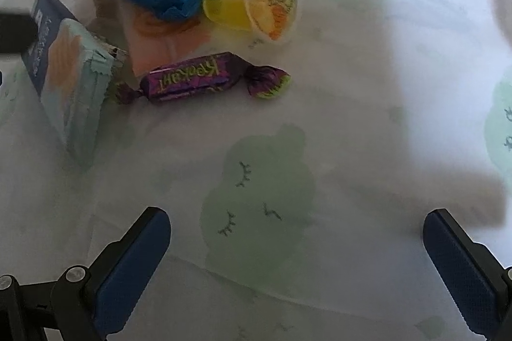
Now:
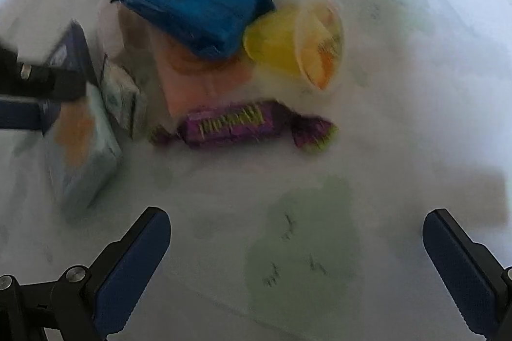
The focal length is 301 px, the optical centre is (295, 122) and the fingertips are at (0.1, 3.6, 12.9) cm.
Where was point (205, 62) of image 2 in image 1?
[168, 24]
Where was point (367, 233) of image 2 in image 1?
[322, 178]
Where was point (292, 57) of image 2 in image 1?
[243, 9]
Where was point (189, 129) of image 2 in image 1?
[150, 84]
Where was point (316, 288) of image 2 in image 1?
[271, 237]
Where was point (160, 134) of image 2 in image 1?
[123, 91]
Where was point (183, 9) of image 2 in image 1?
out of view
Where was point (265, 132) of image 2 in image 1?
[220, 82]
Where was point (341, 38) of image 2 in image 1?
out of view
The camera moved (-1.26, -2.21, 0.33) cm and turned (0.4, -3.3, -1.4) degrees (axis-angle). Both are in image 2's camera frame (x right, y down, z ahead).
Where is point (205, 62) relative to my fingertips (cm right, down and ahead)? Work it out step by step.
Same point in image 1: (168, 24)
Lens distortion: too large to triangulate
Depth ≈ 14.7 cm
Right of the camera ≈ -4.6 cm
Down from the camera ≈ -3.1 cm
From the fingertips = (right, down, depth) − fingertips = (-4.6, -3.1, 14.7) − (0.1, 3.6, 12.9) = (-4.7, -6.7, 1.8) cm
Between the fingers? no
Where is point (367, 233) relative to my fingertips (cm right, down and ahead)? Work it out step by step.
Same point in image 1: (322, 178)
Lens distortion: too large to triangulate
Depth ≈ 11.7 cm
Right of the camera ≈ 3.0 cm
Down from the camera ≈ 4.6 cm
From the fingertips = (right, down, depth) − fingertips = (3.0, 4.6, 11.7) − (0.1, 3.6, 12.9) = (2.9, 1.0, -1.2) cm
Between the fingers? maybe
